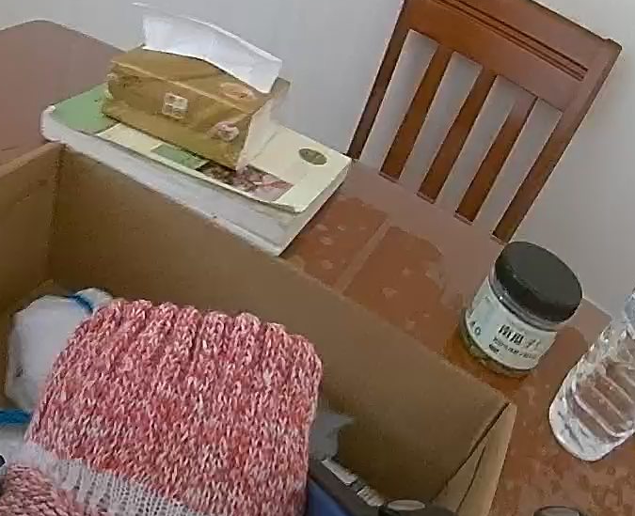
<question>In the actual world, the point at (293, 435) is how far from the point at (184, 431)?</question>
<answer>19 millimetres.</answer>
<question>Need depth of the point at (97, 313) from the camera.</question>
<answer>136 millimetres.</answer>
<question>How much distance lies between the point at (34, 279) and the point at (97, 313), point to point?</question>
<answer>310 millimetres.</answer>
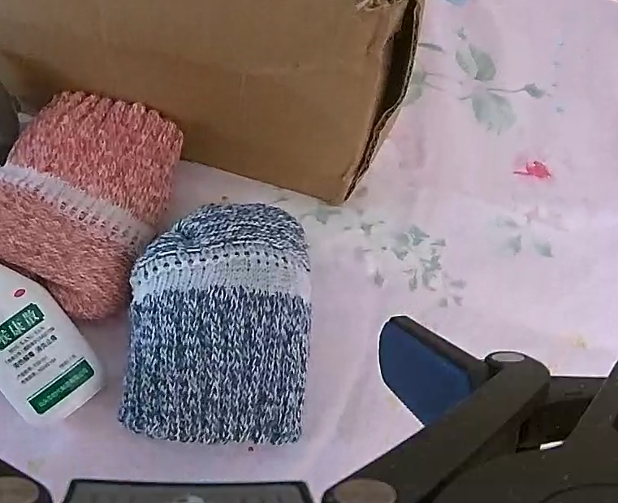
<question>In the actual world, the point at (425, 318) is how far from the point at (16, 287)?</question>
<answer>145 millimetres.</answer>
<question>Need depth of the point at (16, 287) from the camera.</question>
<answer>176 millimetres.</answer>
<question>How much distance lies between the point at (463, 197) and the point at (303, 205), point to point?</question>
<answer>71 millimetres.</answer>
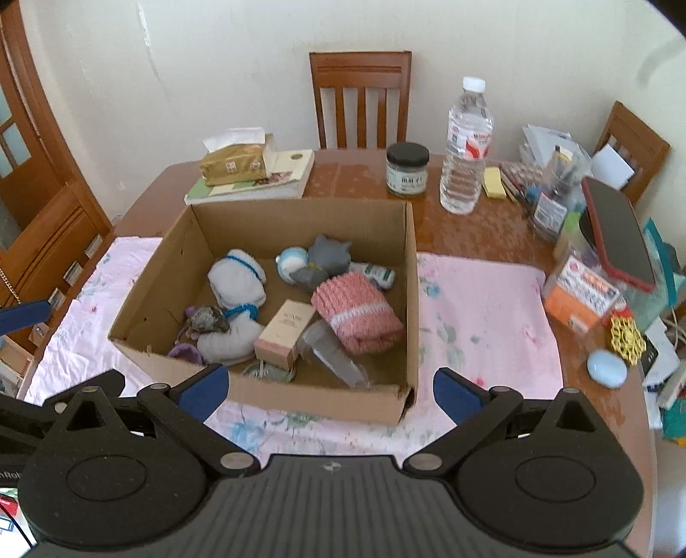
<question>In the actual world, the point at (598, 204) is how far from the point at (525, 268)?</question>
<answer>157 millimetres.</answer>
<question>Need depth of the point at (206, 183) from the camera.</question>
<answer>558 millimetres.</answer>
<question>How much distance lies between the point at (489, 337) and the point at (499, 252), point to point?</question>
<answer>153 millimetres.</answer>
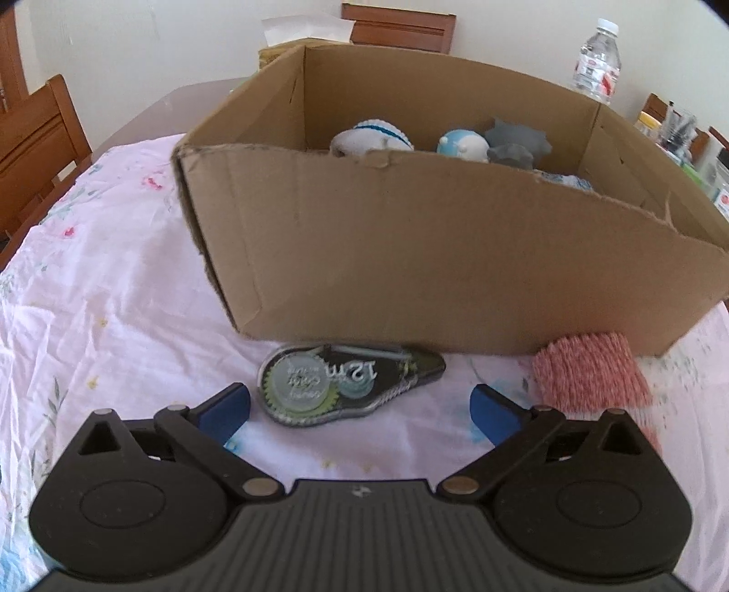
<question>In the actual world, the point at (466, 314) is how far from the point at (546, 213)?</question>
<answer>57 millimetres.</answer>
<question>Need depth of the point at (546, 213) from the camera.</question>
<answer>90 millimetres.</answer>
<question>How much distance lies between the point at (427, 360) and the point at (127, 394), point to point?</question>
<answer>152 millimetres.</answer>
